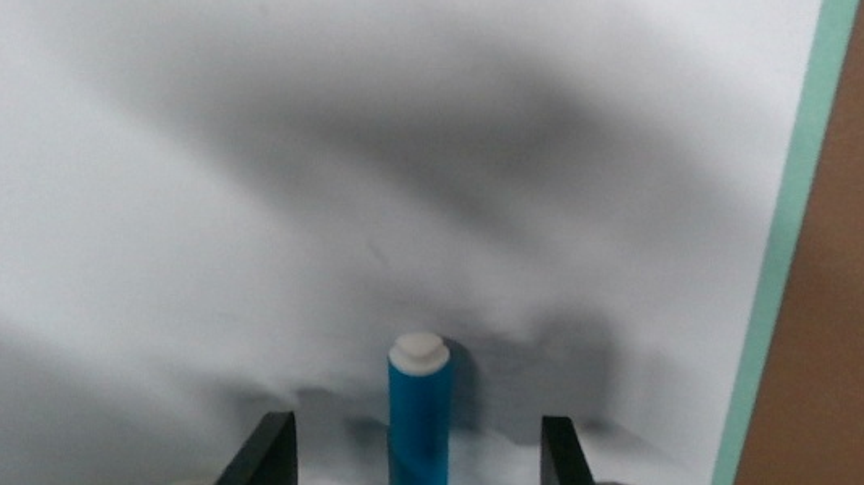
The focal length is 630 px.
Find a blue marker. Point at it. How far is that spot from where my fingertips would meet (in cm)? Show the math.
Where the fingertips would meet: at (422, 447), depth: about 16.4 cm
Blue marker: at (418, 361), depth: about 15.3 cm
Ahead = object depth - fingertip depth = 15.3 - 16.4 = -1.1 cm
Right of the fingertips: about 0.0 cm
Down from the fingertips: about -2.5 cm
Total distance = sqrt(ahead^2 + right^2 + down^2) = sqrt((-1.1)^2 + 0.0^2 + (-2.5)^2) = 2.7 cm
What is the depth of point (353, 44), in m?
0.143
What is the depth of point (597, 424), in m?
0.171
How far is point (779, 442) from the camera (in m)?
0.173
